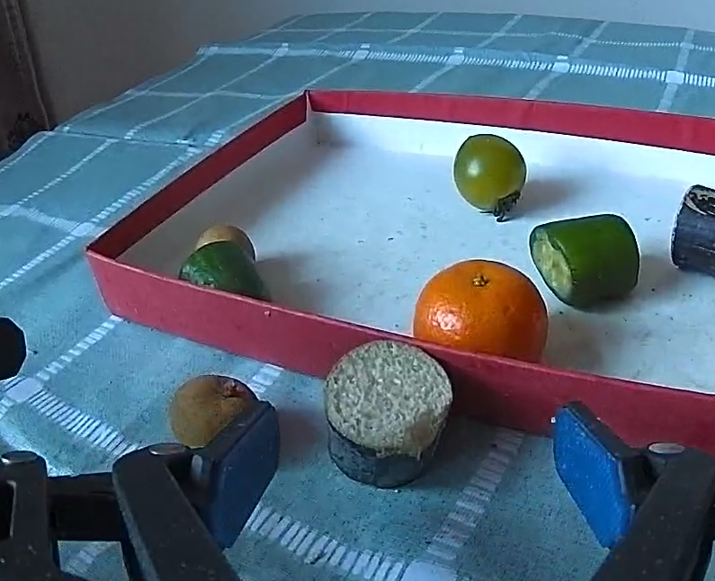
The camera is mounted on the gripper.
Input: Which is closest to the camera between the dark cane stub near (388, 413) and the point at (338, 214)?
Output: the dark cane stub near (388, 413)
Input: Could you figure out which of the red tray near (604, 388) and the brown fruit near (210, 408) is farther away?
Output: the brown fruit
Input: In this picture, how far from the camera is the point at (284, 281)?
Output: ~11.3 inches
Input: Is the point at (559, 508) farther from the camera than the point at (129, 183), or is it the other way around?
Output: the point at (129, 183)
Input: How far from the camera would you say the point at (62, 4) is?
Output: ~39.0 inches
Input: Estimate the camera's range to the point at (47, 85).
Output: ~42.8 inches
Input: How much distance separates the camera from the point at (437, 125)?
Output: ~14.2 inches
